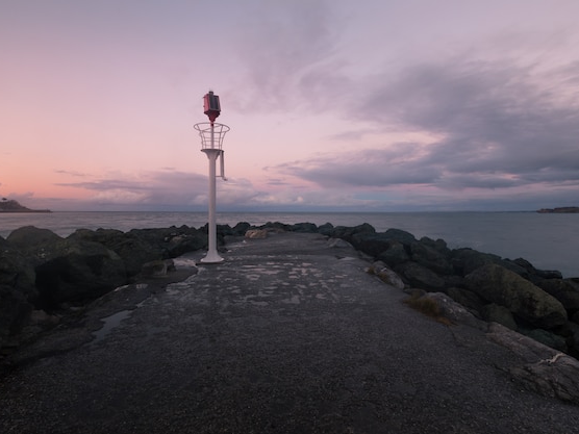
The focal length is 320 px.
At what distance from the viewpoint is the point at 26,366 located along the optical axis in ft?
15.7

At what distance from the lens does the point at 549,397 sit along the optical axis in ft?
13.4

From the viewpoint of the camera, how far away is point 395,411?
3721 mm

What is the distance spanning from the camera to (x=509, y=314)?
8.64 metres

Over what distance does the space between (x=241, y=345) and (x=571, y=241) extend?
173 feet

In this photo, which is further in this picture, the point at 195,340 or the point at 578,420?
the point at 195,340

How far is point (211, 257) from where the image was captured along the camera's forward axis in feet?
46.2

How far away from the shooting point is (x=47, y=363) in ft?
16.1

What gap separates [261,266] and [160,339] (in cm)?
739

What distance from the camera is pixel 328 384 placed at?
14.1 feet

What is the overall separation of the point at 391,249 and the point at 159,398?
43.0 ft

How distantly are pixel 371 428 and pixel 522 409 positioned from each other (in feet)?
6.53

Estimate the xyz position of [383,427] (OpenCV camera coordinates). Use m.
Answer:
(1.04, 2.33, 3.46)

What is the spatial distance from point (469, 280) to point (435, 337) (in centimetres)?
601

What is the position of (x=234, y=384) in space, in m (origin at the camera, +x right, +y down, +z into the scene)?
(-0.73, 2.26, 4.26)

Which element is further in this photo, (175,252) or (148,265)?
(175,252)

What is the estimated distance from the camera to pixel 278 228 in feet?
103

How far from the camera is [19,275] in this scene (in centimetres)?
727

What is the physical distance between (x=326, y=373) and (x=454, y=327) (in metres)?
3.42

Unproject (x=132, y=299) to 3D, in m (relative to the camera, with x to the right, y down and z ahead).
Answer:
(-4.14, 2.19, 8.44)

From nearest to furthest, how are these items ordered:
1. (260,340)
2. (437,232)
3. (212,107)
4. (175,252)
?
(260,340) < (212,107) < (175,252) < (437,232)

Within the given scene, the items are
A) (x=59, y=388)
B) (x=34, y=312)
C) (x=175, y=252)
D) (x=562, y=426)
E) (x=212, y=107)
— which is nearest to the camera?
(x=562, y=426)

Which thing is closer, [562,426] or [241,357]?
[562,426]
